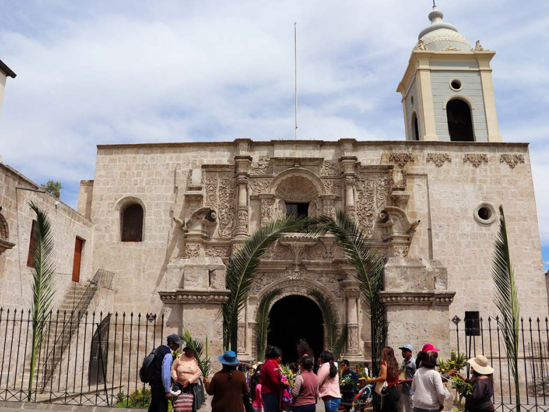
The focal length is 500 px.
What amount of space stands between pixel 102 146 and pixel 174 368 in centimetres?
1407

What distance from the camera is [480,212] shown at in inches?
715

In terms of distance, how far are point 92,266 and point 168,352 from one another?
12493mm

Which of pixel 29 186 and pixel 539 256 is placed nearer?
pixel 29 186

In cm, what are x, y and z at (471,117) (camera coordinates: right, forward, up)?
(800, 2057, 357)

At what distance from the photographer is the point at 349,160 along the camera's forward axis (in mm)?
17713

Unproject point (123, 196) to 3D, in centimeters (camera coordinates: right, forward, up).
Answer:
(-545, 1805, 33)

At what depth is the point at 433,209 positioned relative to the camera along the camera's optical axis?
17.8 meters

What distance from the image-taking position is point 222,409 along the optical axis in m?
5.26

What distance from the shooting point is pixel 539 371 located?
16471 mm

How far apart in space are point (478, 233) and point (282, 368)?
12.4 meters

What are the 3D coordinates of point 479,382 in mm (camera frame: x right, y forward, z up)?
(2228, 5495, -1909)

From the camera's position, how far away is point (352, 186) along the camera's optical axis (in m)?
17.6

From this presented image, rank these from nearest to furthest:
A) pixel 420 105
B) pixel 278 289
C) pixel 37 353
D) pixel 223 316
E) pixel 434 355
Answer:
pixel 434 355, pixel 223 316, pixel 37 353, pixel 278 289, pixel 420 105

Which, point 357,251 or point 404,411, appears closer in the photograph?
point 404,411

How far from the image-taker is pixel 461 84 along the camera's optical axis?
2094 centimetres

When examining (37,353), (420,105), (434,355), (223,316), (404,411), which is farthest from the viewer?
(420,105)

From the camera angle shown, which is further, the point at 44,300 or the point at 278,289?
the point at 278,289

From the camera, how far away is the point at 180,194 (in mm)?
17936

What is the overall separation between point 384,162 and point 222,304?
11.8 meters

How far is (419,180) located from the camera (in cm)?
1812

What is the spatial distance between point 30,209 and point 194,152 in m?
6.26

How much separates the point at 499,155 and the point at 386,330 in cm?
1319
